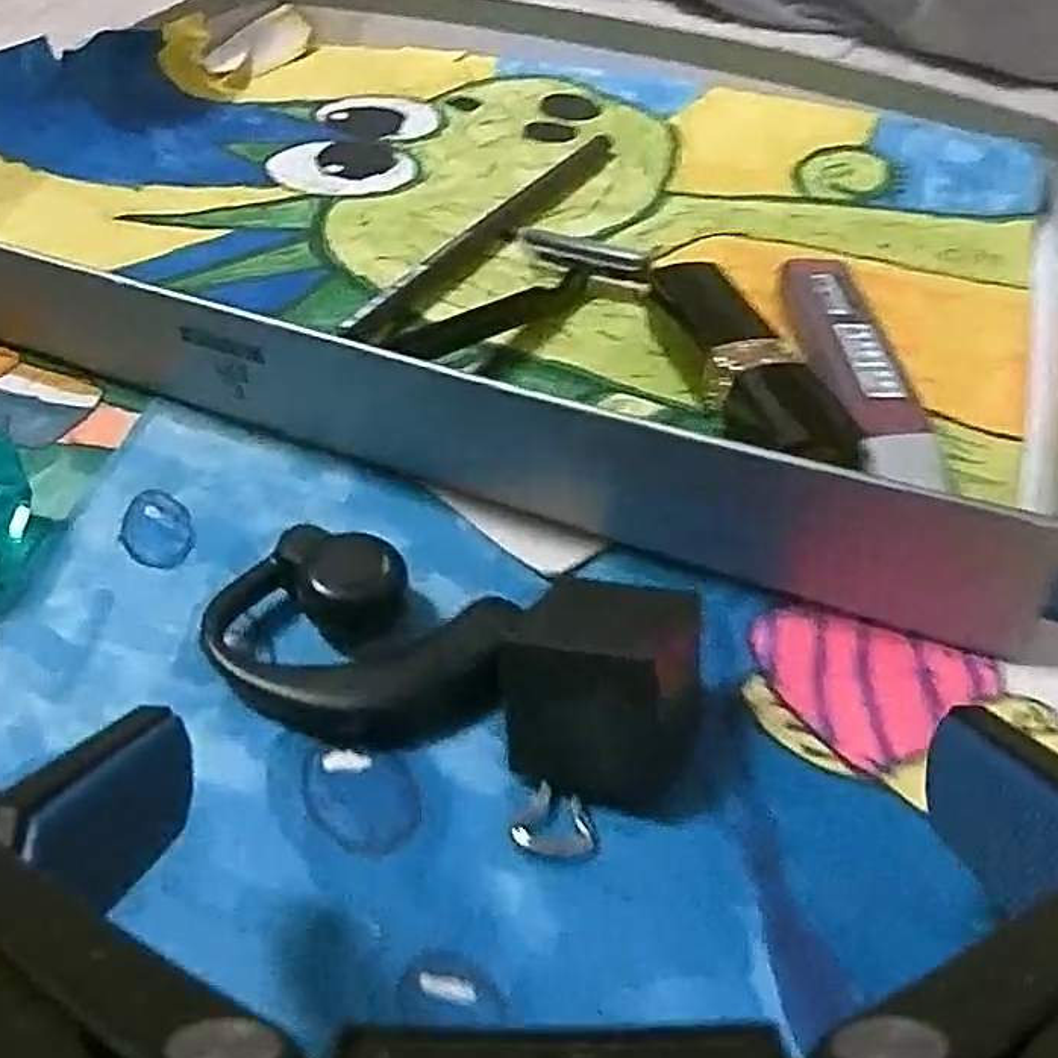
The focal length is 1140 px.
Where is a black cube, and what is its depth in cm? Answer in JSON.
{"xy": [602, 661], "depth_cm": 17.8}
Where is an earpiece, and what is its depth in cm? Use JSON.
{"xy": [349, 585], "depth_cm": 21.0}
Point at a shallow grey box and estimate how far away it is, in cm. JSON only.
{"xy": [964, 572], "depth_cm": 20.7}
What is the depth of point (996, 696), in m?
0.207
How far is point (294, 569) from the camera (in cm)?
21.5
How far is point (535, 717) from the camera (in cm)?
18.5
